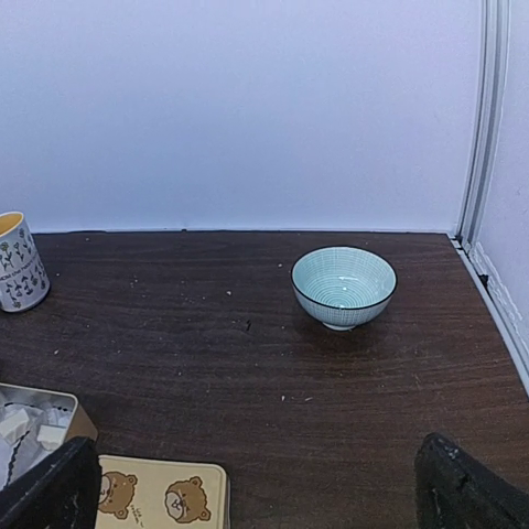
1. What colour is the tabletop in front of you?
The tabletop is dark brown.
2. State the lateral offset of the teal bowl at pixel [344, 285] with respect to the gripper tips. (Unit: mm) Roughly is fine. Use a full sentence.
Taken left-right from the claw, the teal bowl at pixel [344, 285] is located 105 millimetres right.
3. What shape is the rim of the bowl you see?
The bowl's rim is round.
4. What is the projected distance from the fingertips to the teal bowl at pixel [344, 285] along the approach direction (mm)? Roughly is fine. Use a full sentence.
The approach depth from the fingertips to the teal bowl at pixel [344, 285] is about 311 millimetres.
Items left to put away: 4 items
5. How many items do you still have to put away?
I still have 4 items to put away.
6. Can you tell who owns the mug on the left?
No, I can't tell who owns the mug from this photo.
